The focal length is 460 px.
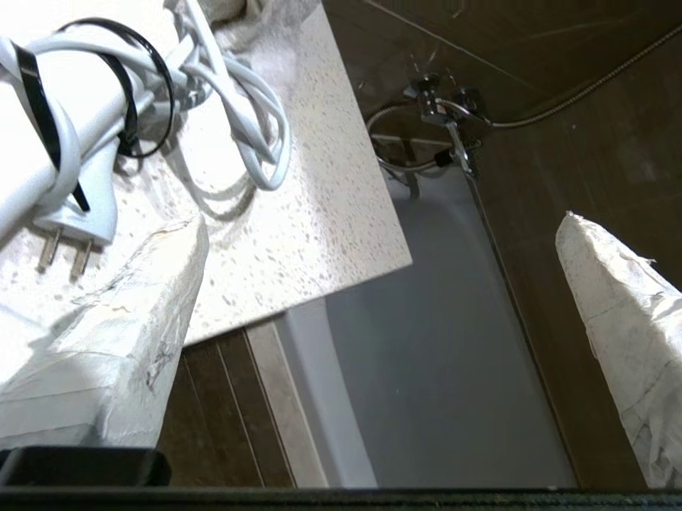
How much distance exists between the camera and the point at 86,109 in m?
0.164

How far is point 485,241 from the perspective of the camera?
1.112 m

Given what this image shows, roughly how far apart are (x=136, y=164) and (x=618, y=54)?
39.55 inches

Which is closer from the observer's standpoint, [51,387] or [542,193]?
[51,387]

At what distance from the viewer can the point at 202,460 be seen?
663 millimetres

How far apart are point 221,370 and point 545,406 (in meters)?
0.886

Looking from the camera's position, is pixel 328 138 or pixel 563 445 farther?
pixel 563 445

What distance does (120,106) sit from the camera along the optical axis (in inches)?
7.21

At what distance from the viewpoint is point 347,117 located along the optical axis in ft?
1.262

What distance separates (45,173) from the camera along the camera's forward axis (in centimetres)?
15.2

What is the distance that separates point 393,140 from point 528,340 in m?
0.638

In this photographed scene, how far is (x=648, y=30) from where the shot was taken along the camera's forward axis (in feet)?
2.706

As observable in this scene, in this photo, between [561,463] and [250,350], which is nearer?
[250,350]

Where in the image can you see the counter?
(317,233)

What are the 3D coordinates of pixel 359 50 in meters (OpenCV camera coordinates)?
(0.023, -0.256, 0.573)

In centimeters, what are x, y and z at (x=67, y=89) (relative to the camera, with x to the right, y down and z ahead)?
(-9.3, -5.6, 15.7)

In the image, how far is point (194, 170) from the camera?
0.251m

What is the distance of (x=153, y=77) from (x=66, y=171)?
0.206 ft
